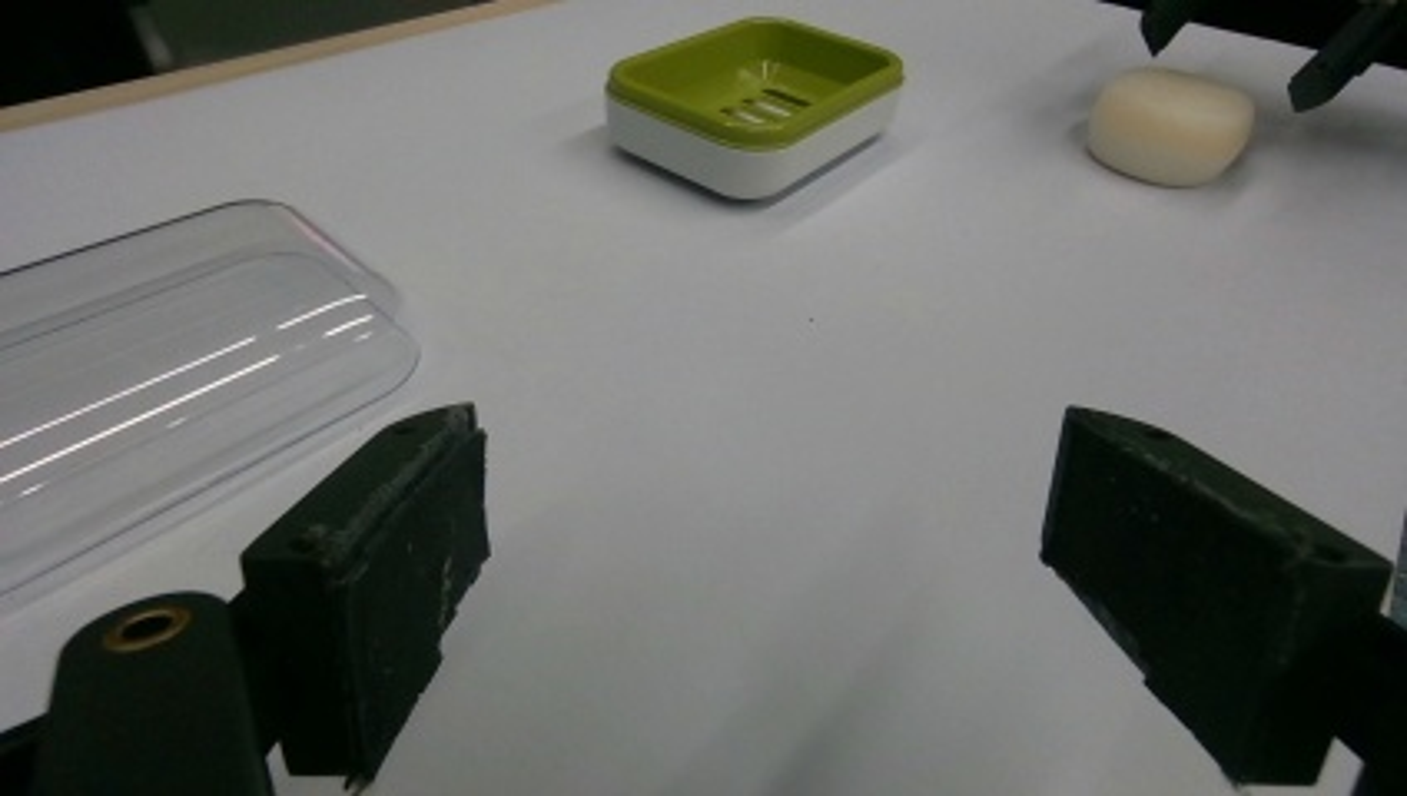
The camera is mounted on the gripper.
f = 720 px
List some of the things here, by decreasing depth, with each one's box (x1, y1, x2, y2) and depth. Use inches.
green and white soap dish: [607, 17, 903, 199], 14.1 in
cream soap bar: [1088, 66, 1254, 186], 13.1 in
clear plastic tray: [0, 202, 418, 597], 8.4 in

